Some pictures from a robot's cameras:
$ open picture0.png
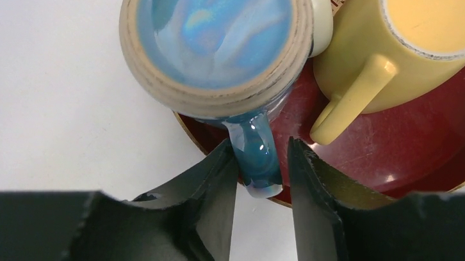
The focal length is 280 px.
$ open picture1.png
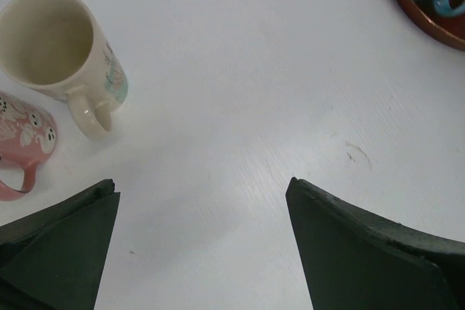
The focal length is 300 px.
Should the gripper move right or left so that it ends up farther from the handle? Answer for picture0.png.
left
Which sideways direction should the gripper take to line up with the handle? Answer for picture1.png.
left
